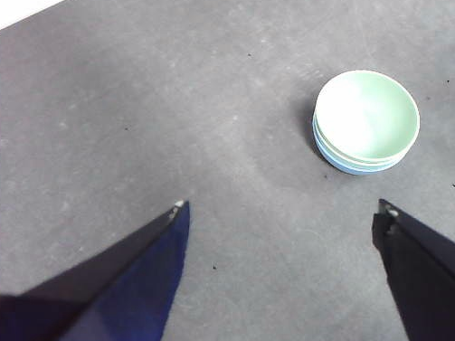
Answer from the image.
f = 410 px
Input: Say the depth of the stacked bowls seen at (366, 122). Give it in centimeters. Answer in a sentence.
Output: The stacked bowls seen at (366, 122) sits 63.2 cm from the camera.
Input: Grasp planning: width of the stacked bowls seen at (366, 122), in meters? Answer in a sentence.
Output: The stacked bowls seen at (366, 122) measures 0.154 m across.
